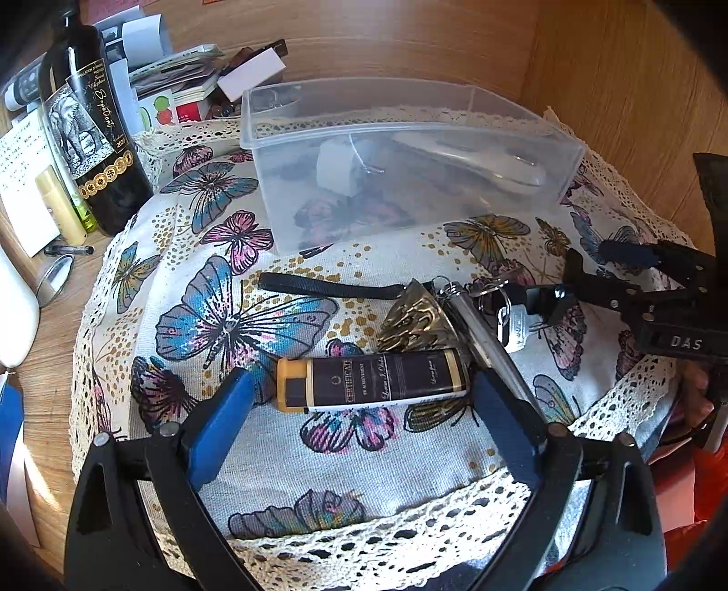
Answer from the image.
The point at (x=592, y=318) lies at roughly 0.140 m from the camera.
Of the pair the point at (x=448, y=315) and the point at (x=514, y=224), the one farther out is the point at (x=514, y=224).
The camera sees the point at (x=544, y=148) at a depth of 0.149 m.
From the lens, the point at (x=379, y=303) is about 0.142 m away.
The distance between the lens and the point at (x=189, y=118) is 0.199 m.
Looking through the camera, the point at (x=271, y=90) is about 0.191 m away.
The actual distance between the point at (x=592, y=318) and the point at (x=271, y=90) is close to 0.312 m.
